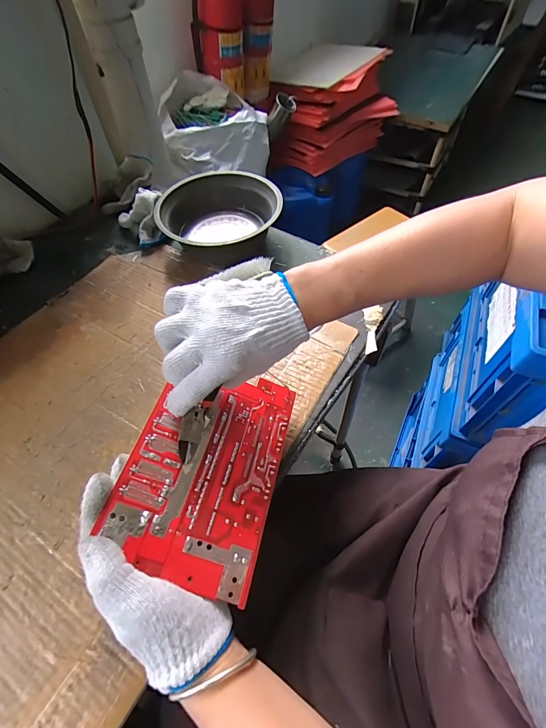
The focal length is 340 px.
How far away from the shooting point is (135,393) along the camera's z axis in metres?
0.41

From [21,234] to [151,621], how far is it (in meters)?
0.69

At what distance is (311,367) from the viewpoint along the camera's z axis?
42.5 cm

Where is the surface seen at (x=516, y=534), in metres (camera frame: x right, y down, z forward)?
(0.141, 0.099, 0.199)

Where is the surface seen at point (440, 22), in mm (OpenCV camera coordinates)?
(802, -1640, 1649)

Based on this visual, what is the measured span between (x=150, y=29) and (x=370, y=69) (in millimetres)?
903

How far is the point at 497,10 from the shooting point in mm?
1575

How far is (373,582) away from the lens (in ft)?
1.30

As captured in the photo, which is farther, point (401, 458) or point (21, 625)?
point (401, 458)

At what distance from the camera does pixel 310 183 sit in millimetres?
1434

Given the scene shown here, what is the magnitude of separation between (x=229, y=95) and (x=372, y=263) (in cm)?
105.2

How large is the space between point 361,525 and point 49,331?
19.02 inches

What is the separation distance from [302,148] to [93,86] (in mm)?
1042

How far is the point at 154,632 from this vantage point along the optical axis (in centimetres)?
22.5

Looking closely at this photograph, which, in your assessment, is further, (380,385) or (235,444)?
(380,385)

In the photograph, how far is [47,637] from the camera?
0.28 m

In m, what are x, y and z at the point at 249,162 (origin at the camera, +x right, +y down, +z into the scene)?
(-0.066, -0.565, 0.962)

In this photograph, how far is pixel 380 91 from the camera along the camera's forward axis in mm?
1486

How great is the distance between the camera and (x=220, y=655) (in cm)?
24.5

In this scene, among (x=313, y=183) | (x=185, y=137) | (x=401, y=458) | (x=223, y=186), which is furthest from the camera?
(x=313, y=183)

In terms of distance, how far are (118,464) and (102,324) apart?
245mm

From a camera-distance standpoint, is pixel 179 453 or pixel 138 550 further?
pixel 179 453

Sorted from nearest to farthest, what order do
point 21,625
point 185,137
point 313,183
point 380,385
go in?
point 21,625 < point 185,137 < point 380,385 < point 313,183
